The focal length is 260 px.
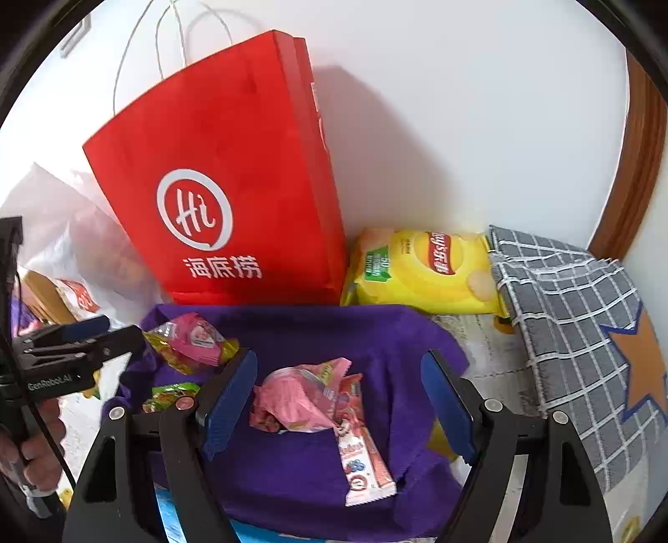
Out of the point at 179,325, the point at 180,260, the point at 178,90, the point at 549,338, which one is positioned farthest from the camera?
the point at 180,260

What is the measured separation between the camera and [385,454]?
16.6cm

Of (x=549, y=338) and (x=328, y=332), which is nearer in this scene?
(x=549, y=338)

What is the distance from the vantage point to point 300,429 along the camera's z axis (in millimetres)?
171

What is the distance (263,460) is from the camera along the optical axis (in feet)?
0.593

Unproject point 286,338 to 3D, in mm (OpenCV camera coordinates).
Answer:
(-57, 57, 267)

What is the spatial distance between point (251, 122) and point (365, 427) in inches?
9.15

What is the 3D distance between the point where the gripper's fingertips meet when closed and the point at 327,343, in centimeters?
13.0

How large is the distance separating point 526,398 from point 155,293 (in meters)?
0.467

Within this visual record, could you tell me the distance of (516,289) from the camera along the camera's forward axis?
210 millimetres

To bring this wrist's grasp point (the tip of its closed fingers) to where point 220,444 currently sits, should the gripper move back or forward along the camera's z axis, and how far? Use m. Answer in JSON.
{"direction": "back", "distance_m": 0.064}

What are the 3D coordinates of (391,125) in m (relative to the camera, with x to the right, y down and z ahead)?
(0.054, -0.166, 0.228)

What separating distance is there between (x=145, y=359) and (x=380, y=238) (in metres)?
0.331

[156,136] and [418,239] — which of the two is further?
[418,239]

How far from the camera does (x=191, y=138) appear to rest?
0.141 meters

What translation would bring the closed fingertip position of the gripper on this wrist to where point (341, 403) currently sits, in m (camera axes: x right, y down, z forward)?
(0.001, 0.060, 0.065)

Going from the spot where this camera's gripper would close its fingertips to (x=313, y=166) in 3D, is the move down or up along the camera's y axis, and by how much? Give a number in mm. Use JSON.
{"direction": "up", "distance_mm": 121}

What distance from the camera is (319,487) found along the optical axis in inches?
6.32

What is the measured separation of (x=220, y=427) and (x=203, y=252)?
0.197 m

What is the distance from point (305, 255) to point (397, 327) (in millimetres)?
107

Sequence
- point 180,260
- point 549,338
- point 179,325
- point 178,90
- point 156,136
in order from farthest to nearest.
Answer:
1. point 180,260
2. point 179,325
3. point 549,338
4. point 156,136
5. point 178,90

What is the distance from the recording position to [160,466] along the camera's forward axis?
0.164 metres

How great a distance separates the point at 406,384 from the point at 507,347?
12.3 cm

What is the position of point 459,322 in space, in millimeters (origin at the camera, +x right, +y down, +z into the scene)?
(130, 41, 257)

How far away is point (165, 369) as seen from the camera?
25.5cm

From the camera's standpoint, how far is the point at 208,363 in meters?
0.198
